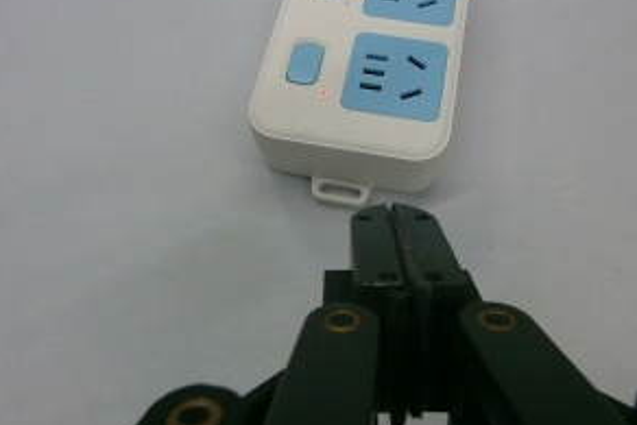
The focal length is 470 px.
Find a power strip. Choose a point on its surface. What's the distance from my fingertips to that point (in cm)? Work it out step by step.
Where the fingertips would meet: at (394, 238), depth ≈ 11.2 cm
Power strip: at (356, 88), depth ≈ 16.6 cm
Forward = object depth - fingertip depth = 16.6 - 11.2 = 5.4 cm
Right of the fingertips ≈ -0.8 cm
Down from the fingertips ≈ -5.0 cm
Total distance = √(forward² + right² + down²) = √(5.4² + (-0.8)² + (-5.0)²) = 7.4 cm
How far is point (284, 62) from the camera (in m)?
0.172
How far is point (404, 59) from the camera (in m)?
0.170
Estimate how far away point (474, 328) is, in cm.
7.1
